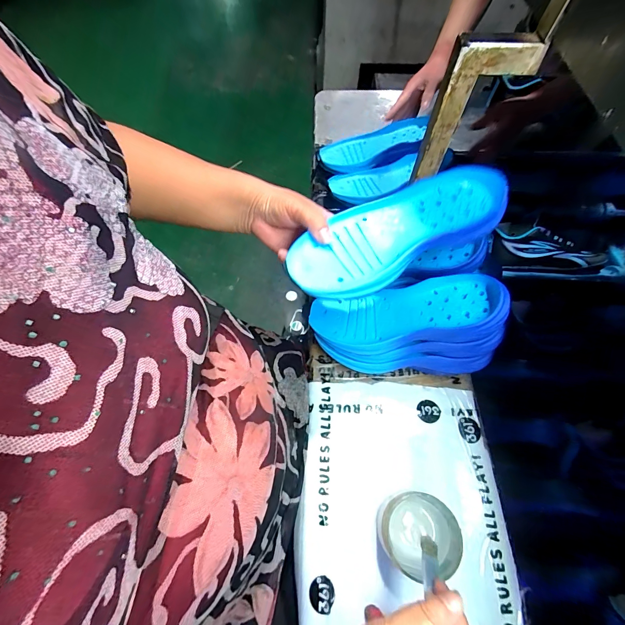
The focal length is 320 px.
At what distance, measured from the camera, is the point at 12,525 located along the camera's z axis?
0.139 meters

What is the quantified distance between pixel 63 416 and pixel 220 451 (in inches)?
5.52

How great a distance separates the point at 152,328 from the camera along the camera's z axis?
207 mm

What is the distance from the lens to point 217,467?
0.266 meters

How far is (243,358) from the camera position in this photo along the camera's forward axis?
1.101ft

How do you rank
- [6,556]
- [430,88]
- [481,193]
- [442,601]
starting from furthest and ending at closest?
[430,88] > [481,193] > [442,601] > [6,556]

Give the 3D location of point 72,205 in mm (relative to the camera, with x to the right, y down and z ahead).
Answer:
(-127, -57, 168)

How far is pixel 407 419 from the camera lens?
44.9 centimetres

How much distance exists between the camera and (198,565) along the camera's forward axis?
0.244m

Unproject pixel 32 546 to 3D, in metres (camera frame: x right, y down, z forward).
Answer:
(-0.126, 0.105, 0.143)

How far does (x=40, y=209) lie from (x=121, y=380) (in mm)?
95

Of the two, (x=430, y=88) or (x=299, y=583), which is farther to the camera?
(x=430, y=88)

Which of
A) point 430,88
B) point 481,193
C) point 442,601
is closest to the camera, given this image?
point 442,601

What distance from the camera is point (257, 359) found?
35.4 centimetres

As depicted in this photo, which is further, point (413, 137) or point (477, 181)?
point (413, 137)

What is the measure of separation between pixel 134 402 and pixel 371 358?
30.3 centimetres

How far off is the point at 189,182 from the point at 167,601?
1.274 ft

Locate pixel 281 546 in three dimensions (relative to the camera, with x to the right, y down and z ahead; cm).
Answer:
(-3.8, 29.2, 39.7)

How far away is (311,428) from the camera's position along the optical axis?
443 millimetres

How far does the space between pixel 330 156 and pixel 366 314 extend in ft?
1.288

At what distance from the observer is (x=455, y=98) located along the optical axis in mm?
327

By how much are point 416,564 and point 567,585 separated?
0.229 m

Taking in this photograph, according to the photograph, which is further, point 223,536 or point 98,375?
point 223,536
